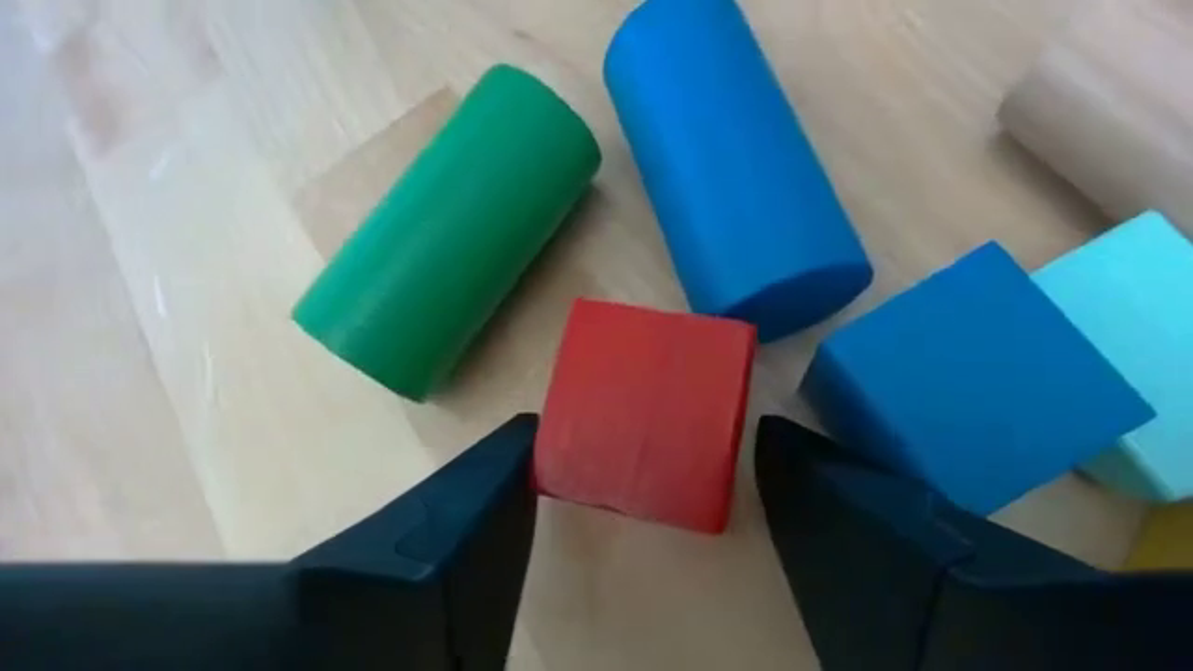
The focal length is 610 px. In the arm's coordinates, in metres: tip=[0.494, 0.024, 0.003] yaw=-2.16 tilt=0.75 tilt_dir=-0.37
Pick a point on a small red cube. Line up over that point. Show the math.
Small red cube: pixel (645, 414)
Going straight down, the gripper lands at: (657, 446)
Offset right in the picture ≈ 0.002 m
Offset up in the picture ≈ -0.001 m
Picture right, in the arm's axes = (cos(yaw), sin(yaw)) = (cos(-2.16), sin(-2.16)) = (-0.556, -0.831)
Picture up, in the arm's axes = (-sin(yaw), cos(yaw)) = (0.831, -0.556)
Move = offset right × picture right + offset up × picture up = 0.002 × (-0.556, -0.831) + (-0.001) × (0.831, -0.556) = (-0.002, -0.001) m
Target = tip + move = (0.494, 0.024) + (-0.002, -0.001) = (0.492, 0.023) m
Length of the move = √((-0.002)² + (-0.001)²) = 0.002 m
Lined up before the move (within 0.02 m)? 0.002 < 0.02, so yes
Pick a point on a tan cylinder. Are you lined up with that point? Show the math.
Tan cylinder: pixel (1100, 112)
Going straight down, the gripper lands at: (657, 446)
Offset right in the picture ≈ 0.076 m
Offset up in the picture ≈ 0.047 m
Picture right, in the arm's axes = (cos(yaw), sin(yaw)) = (cos(-2.16), sin(-2.16)) = (-0.556, -0.831)
Picture up, in the arm's axes = (-sin(yaw), cos(yaw)) = (0.831, -0.556)
Move = offset right × picture right + offset up × picture up = 0.076 × (-0.556, -0.831) + 0.047 × (0.831, -0.556) = (-0.003, -0.089) m
Target = tip + move = (0.494, 0.024) + (-0.003, -0.089) = (0.491, -0.065) m
Length of the move = √((-0.003)² + (-0.089)²) = 0.089 m
Lined up (within 0.02 m)? 0.089 ≥ 0.02, so no
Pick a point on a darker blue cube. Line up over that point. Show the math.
Darker blue cube: pixel (972, 379)
Going straight down, the gripper lands at: (657, 446)
Offset right in the picture ≈ 0.044 m
Offset up in the picture ≈ 0.001 m
Picture right, in the arm's axes = (cos(yaw), sin(yaw)) = (cos(-2.16), sin(-2.16)) = (-0.556, -0.831)
Picture up, in the arm's axes = (-sin(yaw), cos(yaw)) = (0.831, -0.556)
Move = offset right × picture right + offset up × picture up = 0.044 × (-0.556, -0.831) + 0.001 × (0.831, -0.556) = (-0.024, -0.037) m
Target = tip + move = (0.494, 0.024) + (-0.024, -0.037) = (0.470, -0.013) m
Length of the move = √((-0.024)² + (-0.037)²) = 0.044 m
Lined up before the move (within 0.02 m)? 0.044 ≥ 0.02, so no
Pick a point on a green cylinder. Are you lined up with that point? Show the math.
Green cylinder: pixel (448, 228)
Going straight down, the gripper lands at: (657, 446)
Offset right in the picture ≈ -0.032 m
Offset up in the picture ≈ 0.034 m
Picture right, in the arm's axes = (cos(yaw), sin(yaw)) = (cos(-2.16), sin(-2.16)) = (-0.556, -0.831)
Picture up, in the arm's axes = (-sin(yaw), cos(yaw)) = (0.831, -0.556)
Move = offset right × picture right + offset up × picture up = -0.032 × (-0.556, -0.831) + 0.034 × (0.831, -0.556) = (0.046, 0.008) m
Target = tip + move = (0.494, 0.024) + (0.046, 0.008) = (0.540, 0.032) m
Length of the move = √(0.046² + 0.008²) = 0.047 m
Lined up (within 0.02 m)? 0.047 ≥ 0.02, so no
